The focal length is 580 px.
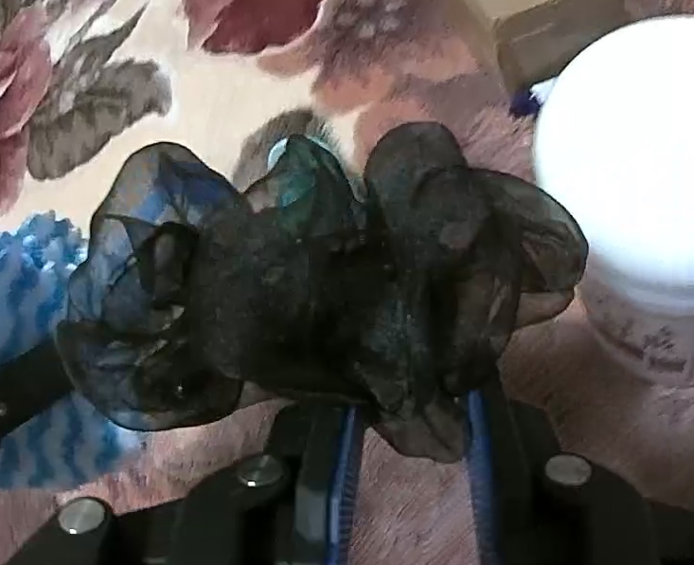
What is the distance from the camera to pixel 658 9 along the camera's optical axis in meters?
0.319

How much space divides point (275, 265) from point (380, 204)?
23 mm

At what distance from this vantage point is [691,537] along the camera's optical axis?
67mm

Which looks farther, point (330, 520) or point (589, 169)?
point (589, 169)

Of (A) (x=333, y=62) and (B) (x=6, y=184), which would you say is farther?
(B) (x=6, y=184)

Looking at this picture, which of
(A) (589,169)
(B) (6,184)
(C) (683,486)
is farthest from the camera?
(B) (6,184)

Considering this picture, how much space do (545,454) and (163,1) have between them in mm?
669

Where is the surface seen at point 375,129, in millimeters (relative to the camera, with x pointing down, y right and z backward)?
(-100, 18, -373)

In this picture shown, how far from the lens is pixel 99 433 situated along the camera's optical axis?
184 mm

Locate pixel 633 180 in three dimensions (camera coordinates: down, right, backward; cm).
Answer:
(-2.8, 8.1, -14.9)

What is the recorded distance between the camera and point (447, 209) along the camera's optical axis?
0.332ft

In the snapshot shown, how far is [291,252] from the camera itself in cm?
9.4

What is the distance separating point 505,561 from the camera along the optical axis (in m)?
0.070

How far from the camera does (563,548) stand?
7.0cm

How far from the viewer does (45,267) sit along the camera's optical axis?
17.0 cm

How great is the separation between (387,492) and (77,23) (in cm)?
71.7

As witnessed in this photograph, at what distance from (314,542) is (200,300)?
0.045 metres

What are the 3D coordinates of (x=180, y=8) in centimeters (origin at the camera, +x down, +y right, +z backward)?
(-29.3, -18.9, -56.9)

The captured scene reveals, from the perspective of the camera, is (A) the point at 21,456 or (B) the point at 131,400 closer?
(B) the point at 131,400

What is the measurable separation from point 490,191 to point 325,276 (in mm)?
34

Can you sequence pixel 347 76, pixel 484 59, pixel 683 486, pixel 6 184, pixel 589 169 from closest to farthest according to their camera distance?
1. pixel 589 169
2. pixel 683 486
3. pixel 484 59
4. pixel 347 76
5. pixel 6 184

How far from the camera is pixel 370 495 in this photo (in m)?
0.287

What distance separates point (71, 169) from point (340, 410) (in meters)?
0.566
